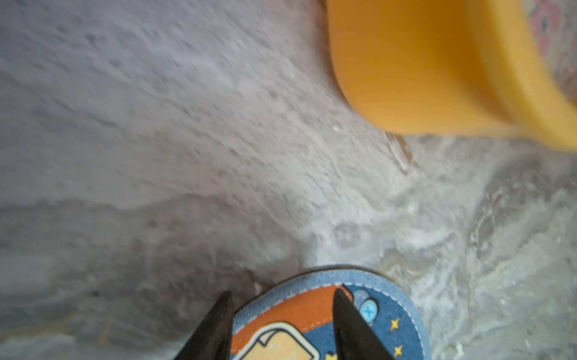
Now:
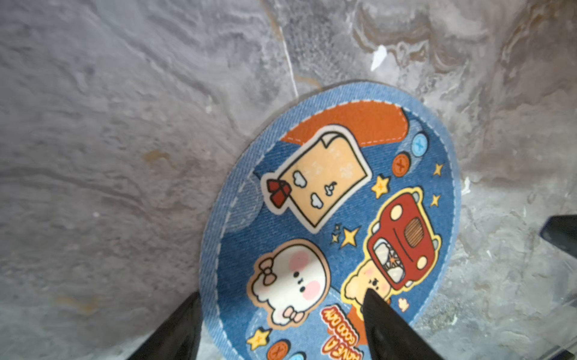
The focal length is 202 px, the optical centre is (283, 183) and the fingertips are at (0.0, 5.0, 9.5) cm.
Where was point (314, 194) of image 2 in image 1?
out of view
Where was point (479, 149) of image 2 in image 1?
[465, 316]
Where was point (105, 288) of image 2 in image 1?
out of view
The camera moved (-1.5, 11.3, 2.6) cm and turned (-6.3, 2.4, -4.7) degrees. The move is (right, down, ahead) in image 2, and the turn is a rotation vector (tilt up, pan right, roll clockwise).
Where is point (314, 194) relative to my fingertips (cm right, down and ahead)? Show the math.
Match in image 1: out of view, so can't triangulate
Depth by eye ~ 10.3 cm
Right of the camera = (x - centre x) * depth / focal length = (314 - 283) * 10.3 / 202 = 1.6 cm
Down from the camera = (y - centre y) * depth / focal length = (194 - 183) * 10.3 / 202 = 0.6 cm
Offset = (right, down, depth) - fingertips = (1.6, 0.6, 10.3) - (0.0, 5.0, 9.5) = (1.6, -4.4, 0.8) cm
Would the fingertips close on that exact spot? no
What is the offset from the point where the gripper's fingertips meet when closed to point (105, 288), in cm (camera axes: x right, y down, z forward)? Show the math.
Match in image 1: out of view, so can't triangulate
Depth by eye ~ 8.1 cm
Right of the camera ~ -7.1 cm
Down from the camera ~ 3.9 cm
Offset = (right, down, depth) - fingertips = (-7.1, 3.9, 8.1) - (0.0, 5.0, 9.5) = (-7.1, -1.1, -1.4) cm
Would the fingertips close on that exact spot? no
